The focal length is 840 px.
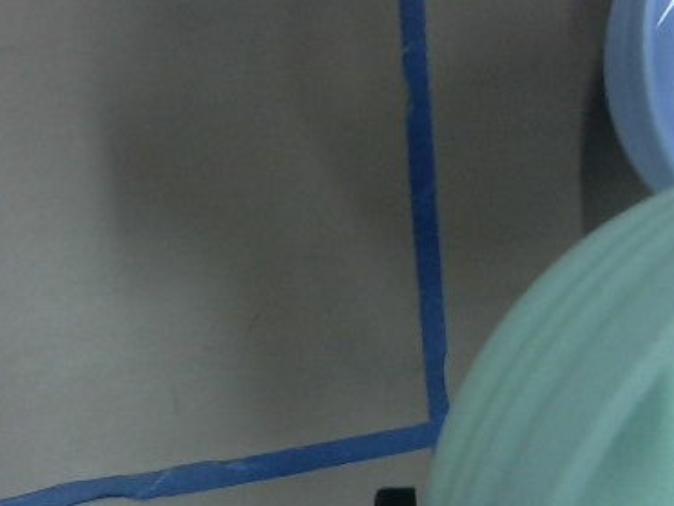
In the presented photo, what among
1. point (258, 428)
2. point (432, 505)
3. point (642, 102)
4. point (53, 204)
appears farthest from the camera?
point (258, 428)

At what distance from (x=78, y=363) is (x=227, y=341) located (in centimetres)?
5.2

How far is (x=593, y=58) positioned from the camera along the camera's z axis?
328mm

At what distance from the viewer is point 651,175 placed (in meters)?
0.277

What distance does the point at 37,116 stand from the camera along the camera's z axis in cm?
28.8

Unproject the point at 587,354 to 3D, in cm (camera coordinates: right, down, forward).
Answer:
(3.6, 1.4, 11.9)

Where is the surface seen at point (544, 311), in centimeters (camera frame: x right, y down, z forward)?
(3.4, 1.0, 13.9)

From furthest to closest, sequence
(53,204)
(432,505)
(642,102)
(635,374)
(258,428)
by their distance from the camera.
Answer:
(258,428) > (53,204) > (642,102) > (432,505) > (635,374)

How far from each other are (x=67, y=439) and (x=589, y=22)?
0.250 meters

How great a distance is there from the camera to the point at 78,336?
298 millimetres

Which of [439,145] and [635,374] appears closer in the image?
[635,374]

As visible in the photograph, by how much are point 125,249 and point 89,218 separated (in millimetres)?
16

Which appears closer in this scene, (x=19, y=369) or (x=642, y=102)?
(x=642, y=102)

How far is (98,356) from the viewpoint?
0.300 metres

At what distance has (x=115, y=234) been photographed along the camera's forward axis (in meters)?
0.297

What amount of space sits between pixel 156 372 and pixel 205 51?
116 mm

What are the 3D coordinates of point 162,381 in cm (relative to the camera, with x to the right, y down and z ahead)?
(-6.3, 4.6, 30.5)

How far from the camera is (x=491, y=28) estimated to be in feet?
1.039

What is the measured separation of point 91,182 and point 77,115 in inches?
0.92

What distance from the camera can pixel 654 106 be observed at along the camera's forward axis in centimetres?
25.5

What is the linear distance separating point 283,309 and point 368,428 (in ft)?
0.189

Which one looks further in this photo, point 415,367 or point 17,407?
point 415,367

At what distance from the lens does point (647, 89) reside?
0.255 m
